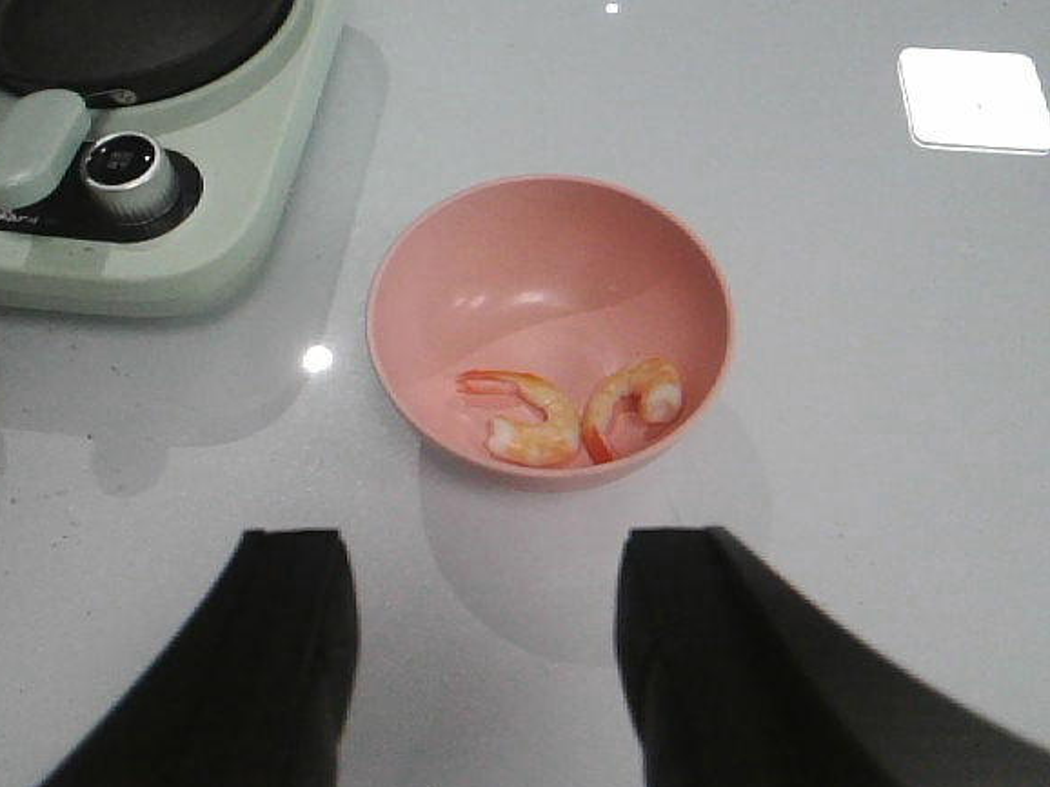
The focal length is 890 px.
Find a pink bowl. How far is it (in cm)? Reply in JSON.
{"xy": [562, 277], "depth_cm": 37.8}
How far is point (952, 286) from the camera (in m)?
0.393
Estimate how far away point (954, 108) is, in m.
0.452
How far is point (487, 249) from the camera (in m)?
0.368
